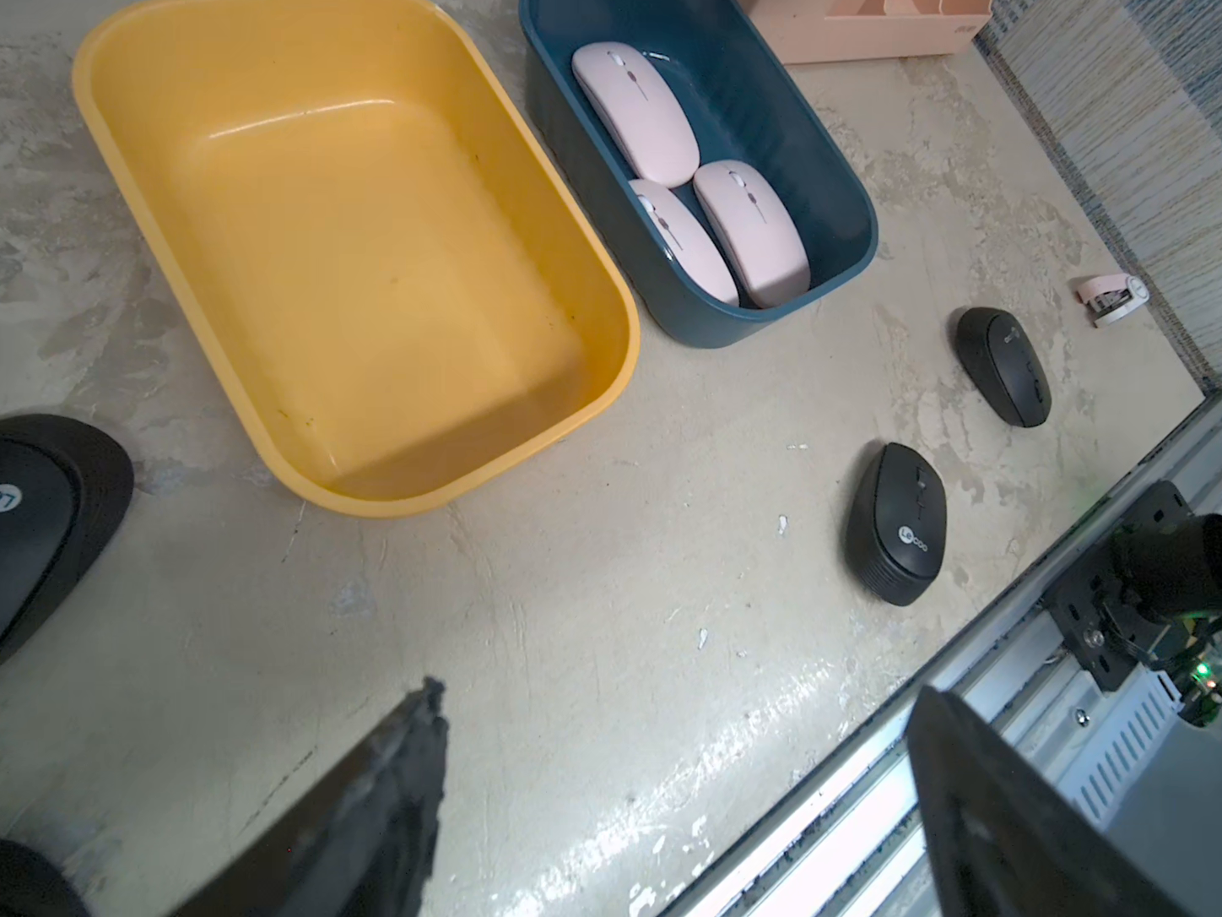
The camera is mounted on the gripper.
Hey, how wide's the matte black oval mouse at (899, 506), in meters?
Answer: Just about 0.060 m.
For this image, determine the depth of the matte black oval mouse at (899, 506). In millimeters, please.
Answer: Roughly 344 mm from the viewpoint.
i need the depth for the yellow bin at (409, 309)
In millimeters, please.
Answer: Estimated at 295 mm.
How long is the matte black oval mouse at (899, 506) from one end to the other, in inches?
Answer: Best guess, 3.5 in.
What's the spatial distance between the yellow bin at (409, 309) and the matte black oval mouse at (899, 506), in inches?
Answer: Looks like 11.6 in.
